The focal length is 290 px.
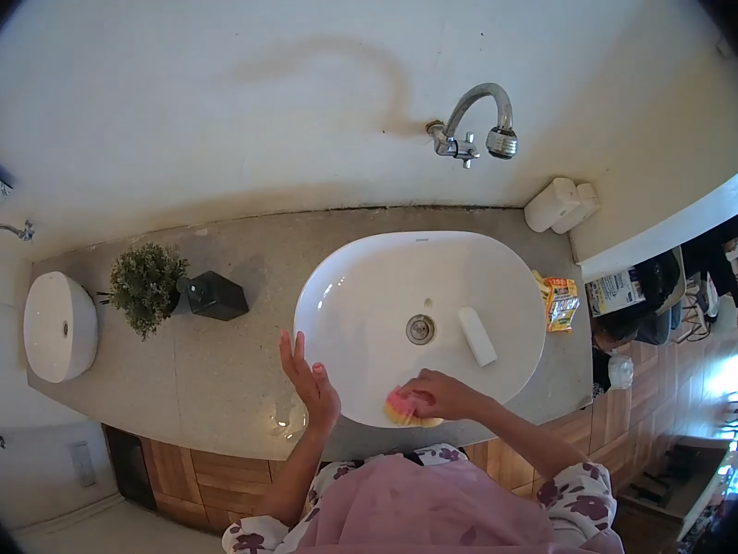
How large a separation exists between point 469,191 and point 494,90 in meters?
0.409

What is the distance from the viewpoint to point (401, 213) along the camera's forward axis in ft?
2.261

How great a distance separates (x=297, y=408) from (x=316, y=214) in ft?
1.513

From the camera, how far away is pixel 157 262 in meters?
0.450

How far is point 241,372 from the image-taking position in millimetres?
586

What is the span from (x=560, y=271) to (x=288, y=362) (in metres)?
0.729

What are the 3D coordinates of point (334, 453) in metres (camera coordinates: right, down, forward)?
(-0.076, 0.412, 0.568)

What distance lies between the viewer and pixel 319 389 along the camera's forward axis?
1.338 feet

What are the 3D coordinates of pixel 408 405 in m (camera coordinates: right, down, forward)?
(0.069, 0.218, 0.446)

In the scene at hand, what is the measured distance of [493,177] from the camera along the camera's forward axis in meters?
0.590

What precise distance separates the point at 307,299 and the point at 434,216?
1.262 ft

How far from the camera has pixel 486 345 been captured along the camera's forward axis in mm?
535

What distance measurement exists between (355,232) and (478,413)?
0.480 metres

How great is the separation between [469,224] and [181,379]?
833 millimetres

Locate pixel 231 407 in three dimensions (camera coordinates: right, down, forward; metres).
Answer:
(-0.322, 0.308, 0.563)

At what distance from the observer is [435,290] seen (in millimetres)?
597

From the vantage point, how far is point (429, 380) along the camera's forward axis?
1.540ft

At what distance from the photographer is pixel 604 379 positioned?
45.18 inches
